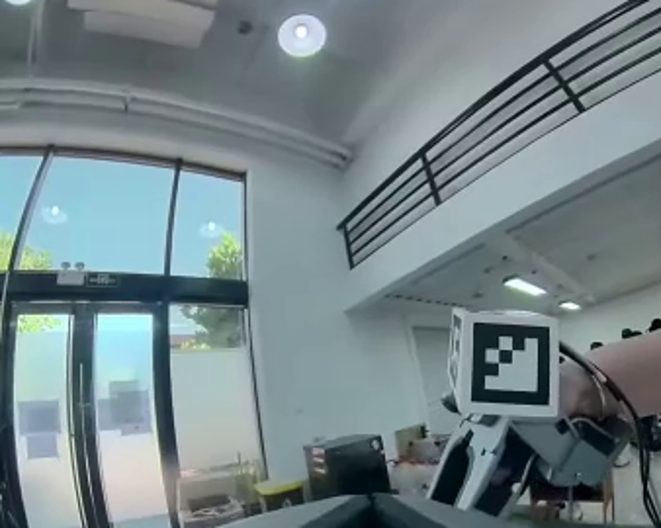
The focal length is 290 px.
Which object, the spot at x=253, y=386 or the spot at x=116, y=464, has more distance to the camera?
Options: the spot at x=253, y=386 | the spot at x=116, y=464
the spot at x=253, y=386
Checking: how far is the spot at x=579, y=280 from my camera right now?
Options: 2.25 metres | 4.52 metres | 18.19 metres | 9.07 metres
4.52 metres
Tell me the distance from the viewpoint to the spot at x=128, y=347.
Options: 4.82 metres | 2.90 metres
2.90 metres
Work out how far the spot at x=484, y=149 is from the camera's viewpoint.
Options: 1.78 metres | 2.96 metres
2.96 metres
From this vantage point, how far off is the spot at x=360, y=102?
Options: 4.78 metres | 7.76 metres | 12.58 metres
4.78 metres
